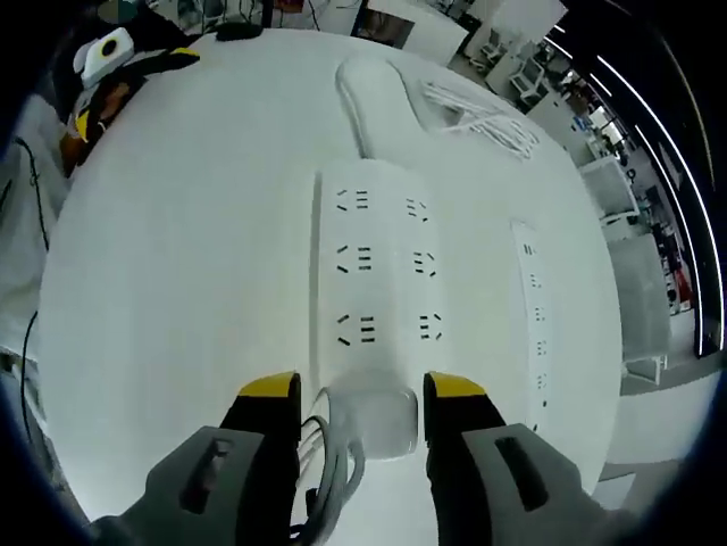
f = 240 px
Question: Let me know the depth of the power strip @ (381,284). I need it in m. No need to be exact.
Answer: About 0.16 metres from the camera.

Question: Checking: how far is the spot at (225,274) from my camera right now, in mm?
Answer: 156 millimetres or so.

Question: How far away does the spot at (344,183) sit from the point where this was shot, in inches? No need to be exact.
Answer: 7 inches.

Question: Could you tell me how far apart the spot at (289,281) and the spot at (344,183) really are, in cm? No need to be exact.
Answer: I get 9 centimetres.

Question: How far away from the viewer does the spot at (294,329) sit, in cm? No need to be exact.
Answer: 16 centimetres or so.

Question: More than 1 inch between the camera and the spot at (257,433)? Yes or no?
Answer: Yes.

